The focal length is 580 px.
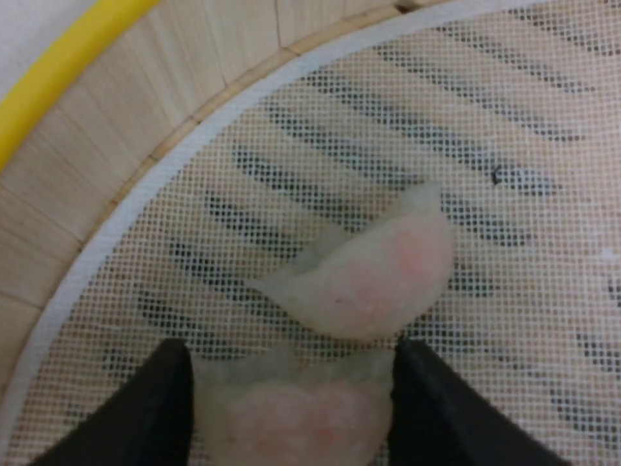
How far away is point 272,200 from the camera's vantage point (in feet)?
0.438

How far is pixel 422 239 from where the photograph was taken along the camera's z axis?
0.128 m

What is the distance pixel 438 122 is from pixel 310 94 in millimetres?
31

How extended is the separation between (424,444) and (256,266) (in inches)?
2.07

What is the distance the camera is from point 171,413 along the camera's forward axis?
0.317 ft

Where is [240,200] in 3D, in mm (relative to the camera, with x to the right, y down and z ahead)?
(-16, -7, 133)

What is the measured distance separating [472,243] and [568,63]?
0.049m

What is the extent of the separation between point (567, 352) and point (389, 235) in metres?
0.043

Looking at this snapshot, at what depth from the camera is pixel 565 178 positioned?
0.441ft

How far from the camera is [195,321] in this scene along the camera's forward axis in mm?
125

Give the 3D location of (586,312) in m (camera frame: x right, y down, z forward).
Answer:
(0.057, 0.017, 0.125)

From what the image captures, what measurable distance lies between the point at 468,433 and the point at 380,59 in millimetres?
93

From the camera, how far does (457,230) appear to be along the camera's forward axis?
0.131 metres

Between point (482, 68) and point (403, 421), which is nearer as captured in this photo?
point (403, 421)

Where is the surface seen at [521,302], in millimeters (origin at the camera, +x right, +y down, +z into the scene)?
(44, 15, 126)

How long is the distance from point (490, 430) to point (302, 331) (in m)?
0.051

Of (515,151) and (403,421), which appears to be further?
(515,151)

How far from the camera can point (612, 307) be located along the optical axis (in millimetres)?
126

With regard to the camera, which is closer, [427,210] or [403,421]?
[403,421]

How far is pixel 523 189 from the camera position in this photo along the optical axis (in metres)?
0.134

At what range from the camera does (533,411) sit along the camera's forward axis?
12.0 centimetres
